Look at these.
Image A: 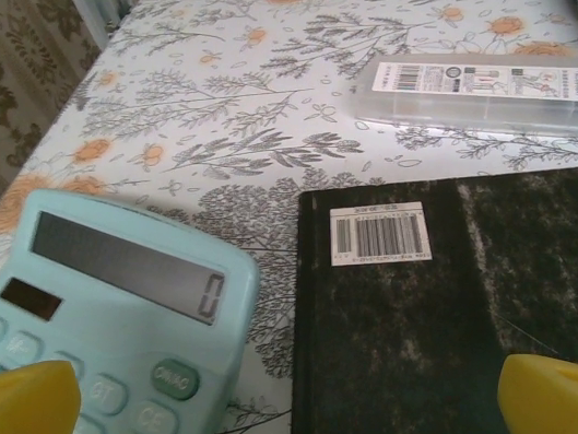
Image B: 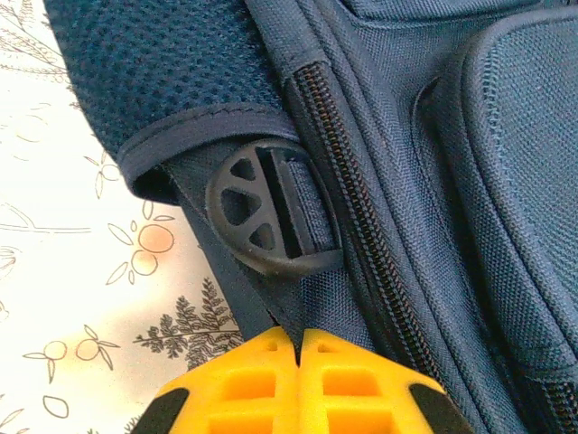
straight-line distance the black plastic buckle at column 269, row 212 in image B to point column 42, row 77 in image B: 11.5 cm
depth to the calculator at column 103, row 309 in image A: 16.2 cm
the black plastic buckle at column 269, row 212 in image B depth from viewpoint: 7.5 cm
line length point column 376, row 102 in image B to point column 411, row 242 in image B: 3.5 cm
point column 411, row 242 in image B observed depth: 8.0 cm
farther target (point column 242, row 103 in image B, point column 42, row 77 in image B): Point column 42, row 77 in image B
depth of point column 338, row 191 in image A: 19.3 cm
